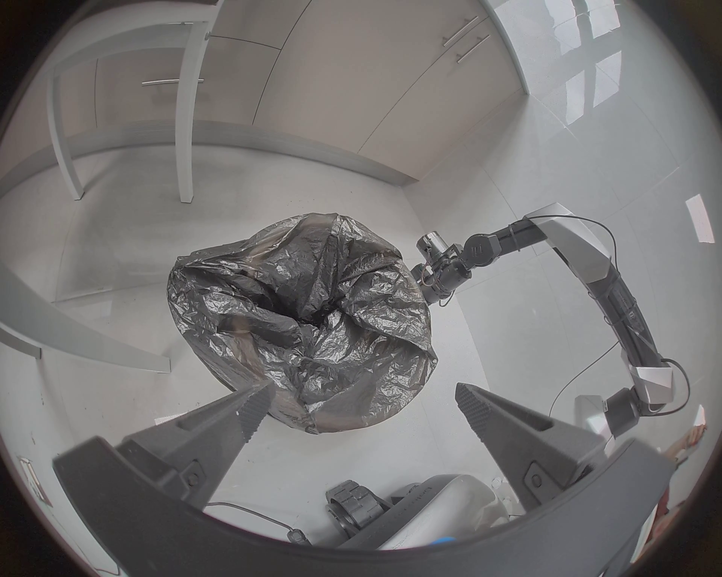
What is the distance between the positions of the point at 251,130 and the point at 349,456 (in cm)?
88.6

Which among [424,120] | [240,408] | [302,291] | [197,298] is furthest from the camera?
[424,120]

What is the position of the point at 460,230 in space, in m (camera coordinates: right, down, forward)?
(0.451, -0.261, 0.797)

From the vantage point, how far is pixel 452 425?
537 millimetres

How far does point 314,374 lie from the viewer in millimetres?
160

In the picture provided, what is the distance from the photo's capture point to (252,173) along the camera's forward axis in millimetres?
476

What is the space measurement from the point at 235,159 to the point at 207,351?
2.062 ft

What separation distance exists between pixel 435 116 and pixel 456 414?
3.532 ft

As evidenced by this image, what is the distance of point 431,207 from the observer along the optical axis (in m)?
0.88

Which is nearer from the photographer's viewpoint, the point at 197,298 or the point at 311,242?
the point at 197,298

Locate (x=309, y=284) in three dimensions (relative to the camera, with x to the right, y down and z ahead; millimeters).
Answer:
(-57, -4, 211)

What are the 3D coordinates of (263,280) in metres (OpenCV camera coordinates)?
(-0.078, -0.007, 0.145)

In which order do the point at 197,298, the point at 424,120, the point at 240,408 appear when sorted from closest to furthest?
the point at 240,408, the point at 197,298, the point at 424,120

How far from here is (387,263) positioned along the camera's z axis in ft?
0.85

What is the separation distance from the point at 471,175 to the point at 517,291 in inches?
20.82

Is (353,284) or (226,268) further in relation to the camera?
(353,284)

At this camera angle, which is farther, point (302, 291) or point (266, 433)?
point (266, 433)

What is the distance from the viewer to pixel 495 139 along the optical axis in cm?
57.9

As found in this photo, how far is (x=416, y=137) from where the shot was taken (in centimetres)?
61.9

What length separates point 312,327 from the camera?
25.7 cm

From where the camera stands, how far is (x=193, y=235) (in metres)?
0.33

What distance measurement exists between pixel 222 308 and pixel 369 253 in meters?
0.18

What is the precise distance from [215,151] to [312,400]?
70.9 centimetres
